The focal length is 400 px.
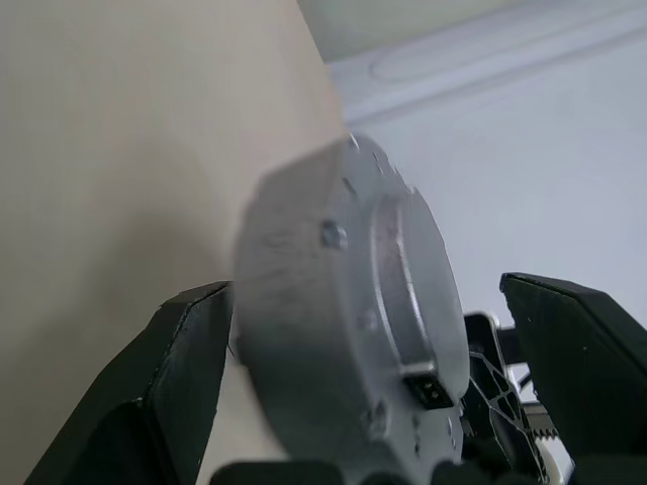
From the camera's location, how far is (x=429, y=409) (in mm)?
94

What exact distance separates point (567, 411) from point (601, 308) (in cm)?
2.2

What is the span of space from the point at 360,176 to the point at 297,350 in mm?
45

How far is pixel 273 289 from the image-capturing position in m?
0.083

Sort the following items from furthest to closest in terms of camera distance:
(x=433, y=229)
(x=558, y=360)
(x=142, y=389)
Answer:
(x=433, y=229), (x=558, y=360), (x=142, y=389)

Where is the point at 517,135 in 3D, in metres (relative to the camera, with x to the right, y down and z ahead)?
(0.441, -0.249, 0.901)

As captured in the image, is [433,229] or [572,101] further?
[572,101]

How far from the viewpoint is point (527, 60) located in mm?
922

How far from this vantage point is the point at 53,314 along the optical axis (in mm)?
111

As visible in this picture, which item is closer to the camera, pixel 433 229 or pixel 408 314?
pixel 408 314

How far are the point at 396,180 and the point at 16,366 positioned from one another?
0.111 meters

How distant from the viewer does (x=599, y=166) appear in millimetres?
838

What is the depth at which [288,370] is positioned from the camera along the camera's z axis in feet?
0.267

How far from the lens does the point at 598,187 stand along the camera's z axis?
0.829 meters

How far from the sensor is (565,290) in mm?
81

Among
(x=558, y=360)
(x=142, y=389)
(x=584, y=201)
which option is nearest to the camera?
(x=142, y=389)

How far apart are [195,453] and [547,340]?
0.076 metres

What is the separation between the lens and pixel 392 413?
0.080m

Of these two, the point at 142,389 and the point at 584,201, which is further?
the point at 584,201

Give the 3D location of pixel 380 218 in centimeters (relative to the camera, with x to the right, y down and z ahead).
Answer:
(1.3, -0.6, 9.1)

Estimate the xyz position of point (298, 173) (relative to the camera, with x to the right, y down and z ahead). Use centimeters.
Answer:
(-0.6, -1.8, 10.2)

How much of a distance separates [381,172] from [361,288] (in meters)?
0.041

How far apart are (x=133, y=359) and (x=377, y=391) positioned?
45mm
